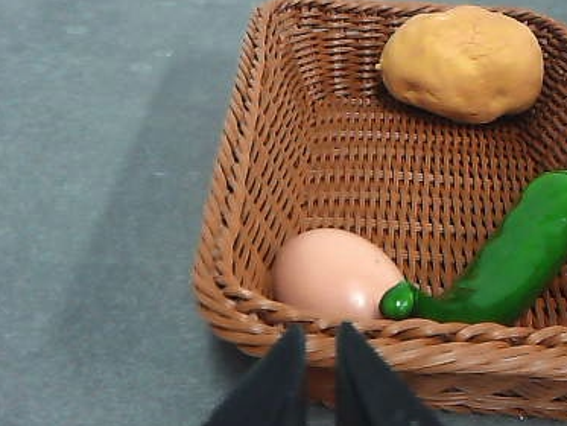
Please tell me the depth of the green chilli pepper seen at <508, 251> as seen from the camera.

277 millimeters.

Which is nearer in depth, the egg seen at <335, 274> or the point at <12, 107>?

The egg seen at <335, 274>.

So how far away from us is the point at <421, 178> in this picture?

367 millimeters.

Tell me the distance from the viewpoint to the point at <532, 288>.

270 millimeters.

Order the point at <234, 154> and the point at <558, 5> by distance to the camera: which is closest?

The point at <234, 154>.

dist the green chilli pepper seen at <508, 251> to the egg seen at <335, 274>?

80 millimeters.

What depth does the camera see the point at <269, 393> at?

97 millimeters.

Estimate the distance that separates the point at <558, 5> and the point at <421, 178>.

375 millimeters.

